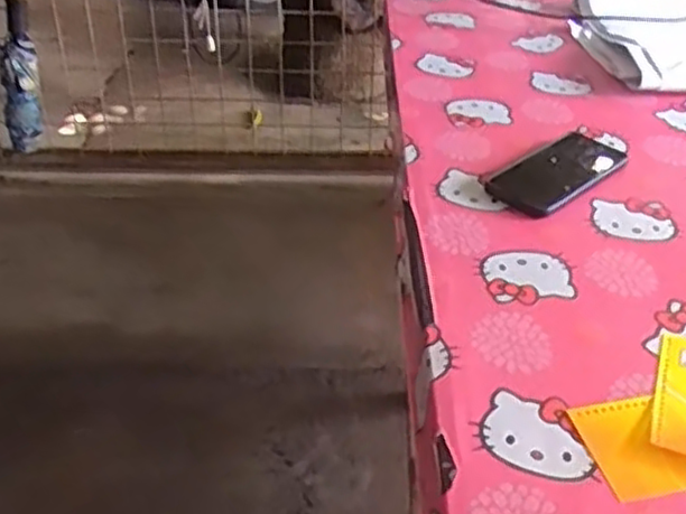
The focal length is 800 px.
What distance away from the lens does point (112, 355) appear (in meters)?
1.755

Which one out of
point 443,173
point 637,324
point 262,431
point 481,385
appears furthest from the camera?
point 262,431

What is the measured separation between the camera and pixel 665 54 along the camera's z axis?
1.016 m

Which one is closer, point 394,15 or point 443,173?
point 443,173

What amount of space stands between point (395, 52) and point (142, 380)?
101.7 cm

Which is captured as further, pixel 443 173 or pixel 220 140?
pixel 220 140

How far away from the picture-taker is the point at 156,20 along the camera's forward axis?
4.706ft

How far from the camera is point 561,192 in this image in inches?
31.36

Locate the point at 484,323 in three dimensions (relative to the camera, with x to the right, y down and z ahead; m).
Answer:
(0.114, 0.053, 0.641)

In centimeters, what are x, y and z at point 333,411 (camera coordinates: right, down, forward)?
(-2.0, 32.7, 169.3)

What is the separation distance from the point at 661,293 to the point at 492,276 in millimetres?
145

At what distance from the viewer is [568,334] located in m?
0.638

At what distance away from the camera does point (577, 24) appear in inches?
46.12

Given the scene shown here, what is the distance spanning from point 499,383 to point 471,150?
13.79 inches

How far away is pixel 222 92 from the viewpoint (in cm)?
150.8

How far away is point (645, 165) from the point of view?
85.4 cm

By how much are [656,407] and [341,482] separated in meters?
1.080

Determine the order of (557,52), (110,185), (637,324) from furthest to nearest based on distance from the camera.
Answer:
(110,185), (557,52), (637,324)

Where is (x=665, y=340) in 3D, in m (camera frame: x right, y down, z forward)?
(0.257, 0.067, 0.630)

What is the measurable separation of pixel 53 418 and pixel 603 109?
1.391m

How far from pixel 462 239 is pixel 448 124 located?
22.4 cm

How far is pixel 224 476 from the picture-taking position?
1.619 meters

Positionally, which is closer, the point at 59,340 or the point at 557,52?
the point at 557,52
